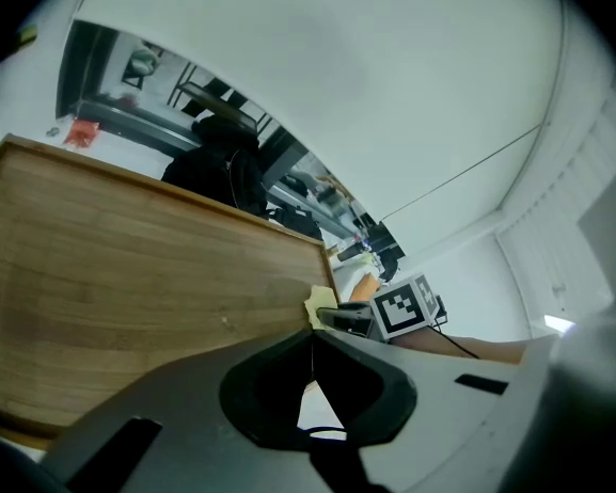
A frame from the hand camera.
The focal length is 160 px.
- the cloth located at <319, 303> or pixel <227, 165> nearer to camera
- The cloth located at <319, 303>
- From the camera's point of view, is pixel <437, 277> or pixel <253, 217> farther away?
- Pixel <437, 277>
- How far off is pixel <387, 354> from whoever took this picture?
- 0.06 meters
- What distance is pixel <274, 322> from the camera at?
- 0.24 meters
- Between pixel <406, 138> and pixel <370, 358>, which is at greater depth?
- Pixel <406, 138>
- What distance is there between the cloth located at <319, 303> and pixel <227, 165>?
- 0.57 meters
- Could you tell me how far apart pixel <253, 217> and pixel <274, 322> really are?
- 0.18 meters
